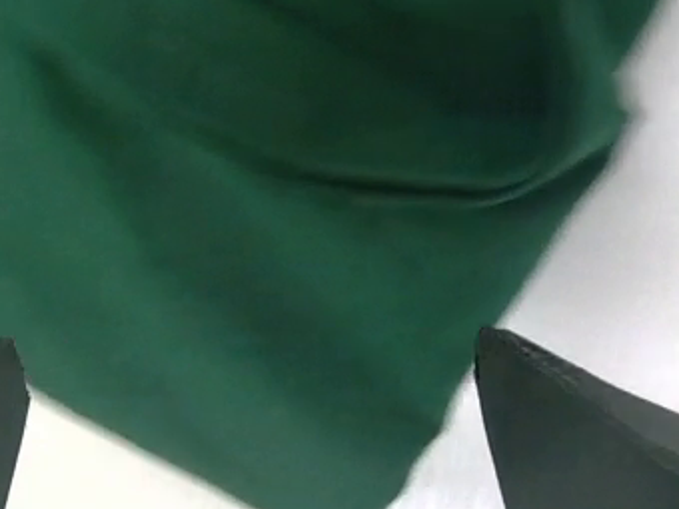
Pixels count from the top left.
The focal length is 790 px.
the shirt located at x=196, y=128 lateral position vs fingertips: left: 0.018m
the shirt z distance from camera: 0.234m
